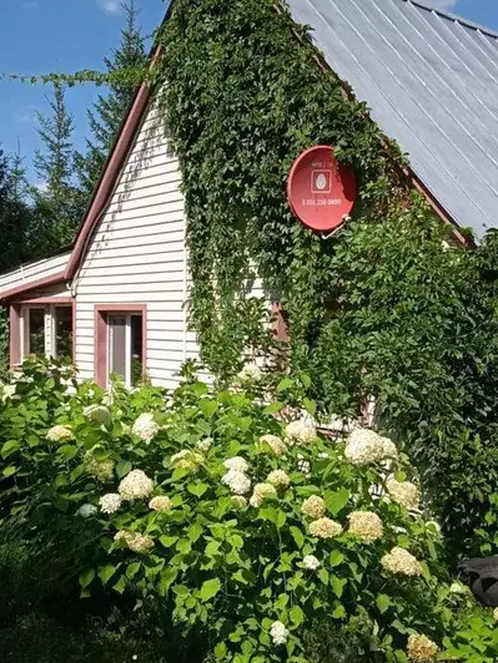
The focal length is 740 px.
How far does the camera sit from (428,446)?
604 centimetres

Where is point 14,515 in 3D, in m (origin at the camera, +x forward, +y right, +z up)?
(4.23, -1.34, -1.05)

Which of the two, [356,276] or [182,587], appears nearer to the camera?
[182,587]

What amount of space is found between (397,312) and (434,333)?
0.37 meters

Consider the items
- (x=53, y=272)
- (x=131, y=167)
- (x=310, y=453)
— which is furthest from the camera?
(x=53, y=272)

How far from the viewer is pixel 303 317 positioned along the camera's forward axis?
757cm

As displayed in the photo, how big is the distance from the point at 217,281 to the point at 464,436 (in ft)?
13.5

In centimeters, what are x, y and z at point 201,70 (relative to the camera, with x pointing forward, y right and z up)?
(911, -58, 320)

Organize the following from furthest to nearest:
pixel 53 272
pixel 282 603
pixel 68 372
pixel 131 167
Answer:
pixel 53 272 > pixel 131 167 > pixel 68 372 > pixel 282 603

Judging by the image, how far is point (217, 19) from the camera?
8845 mm

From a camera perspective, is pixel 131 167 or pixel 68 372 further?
pixel 131 167

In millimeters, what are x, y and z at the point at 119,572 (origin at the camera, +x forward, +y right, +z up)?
(3959, -693, -1289)

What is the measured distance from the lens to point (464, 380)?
609 cm

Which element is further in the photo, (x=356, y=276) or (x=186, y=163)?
(x=186, y=163)

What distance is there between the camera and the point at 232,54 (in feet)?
28.2

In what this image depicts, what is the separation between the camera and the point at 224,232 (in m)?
8.90

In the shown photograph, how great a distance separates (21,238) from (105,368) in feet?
47.7

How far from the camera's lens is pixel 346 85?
739 cm

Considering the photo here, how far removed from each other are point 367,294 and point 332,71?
2366 millimetres

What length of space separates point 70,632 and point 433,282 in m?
3.87

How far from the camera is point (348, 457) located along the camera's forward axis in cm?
406

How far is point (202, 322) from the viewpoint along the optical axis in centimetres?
940

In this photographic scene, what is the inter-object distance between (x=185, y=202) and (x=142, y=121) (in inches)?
82.1
